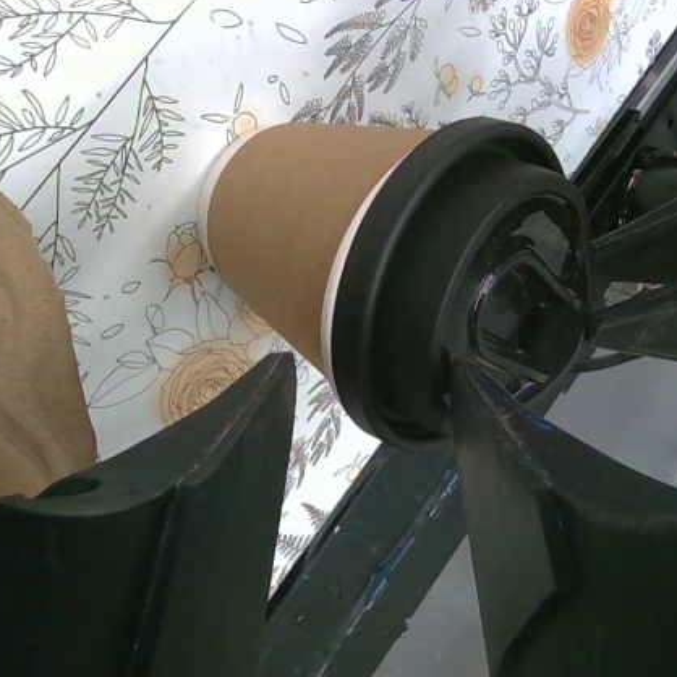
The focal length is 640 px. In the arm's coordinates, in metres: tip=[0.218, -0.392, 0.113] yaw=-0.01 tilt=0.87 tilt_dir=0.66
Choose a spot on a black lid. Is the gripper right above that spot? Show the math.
Black lid: pixel (465, 263)
Spot straight below the gripper: (370, 370)
Error right in the picture ≈ 0.011 m
Error up in the picture ≈ 0.029 m
Picture right, in the arm's axes = (cos(yaw), sin(yaw)) = (cos(-0.01), sin(-0.01)) = (1.000, -0.010)
Picture up, in the arm's axes = (-sin(yaw), cos(yaw)) = (0.010, 1.000)
Move = error right × picture right + error up × picture up = 0.011 × (1.000, -0.010) + 0.029 × (0.010, 1.000) = (0.011, 0.029) m
Goal = tip + move = (0.218, -0.392) + (0.011, 0.029) = (0.229, -0.363) m
Distance to move = √(0.011² + 0.029²) = 0.031 m
Lined up (within 0.02 m)? 0.031 ≥ 0.02, so no
